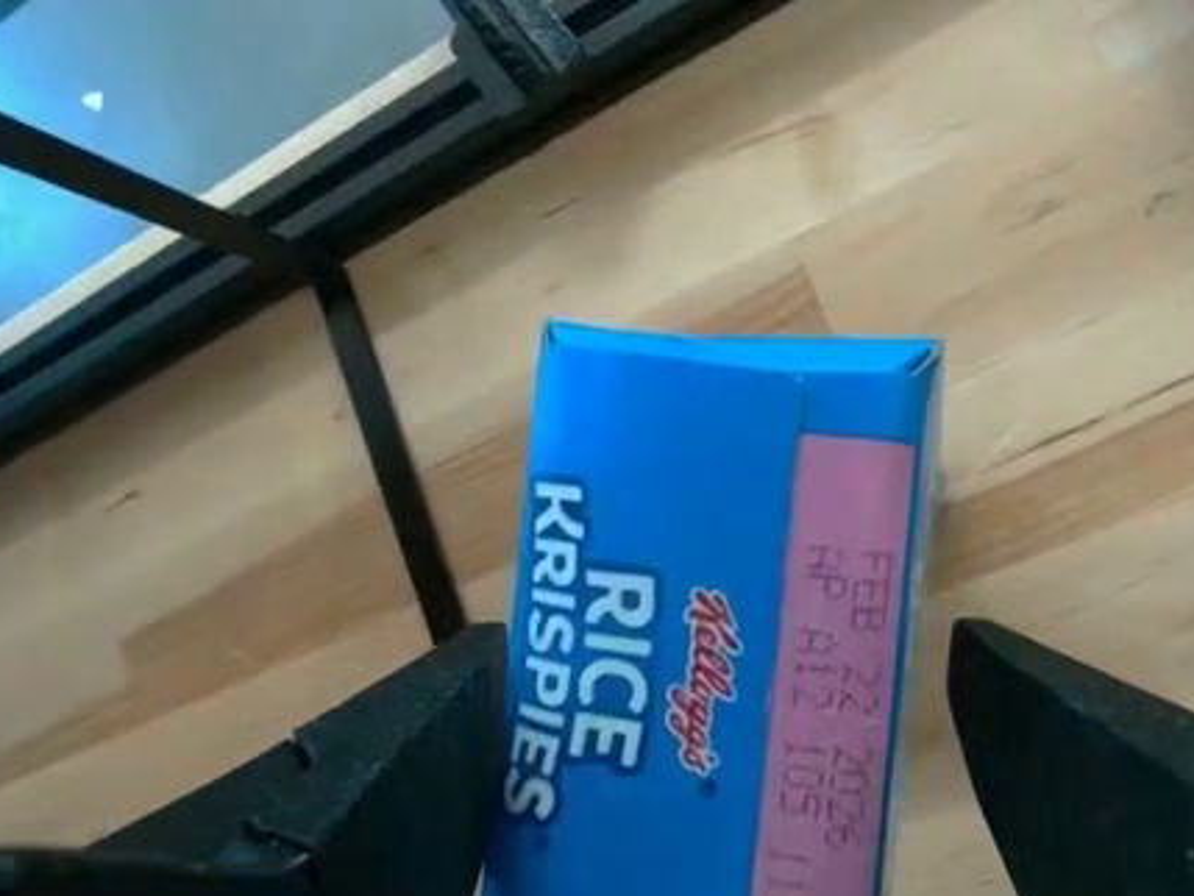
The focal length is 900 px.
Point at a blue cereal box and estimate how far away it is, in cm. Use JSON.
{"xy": [708, 655], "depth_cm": 8.4}
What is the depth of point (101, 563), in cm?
27.7
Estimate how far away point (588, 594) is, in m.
0.088
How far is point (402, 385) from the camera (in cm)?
24.5
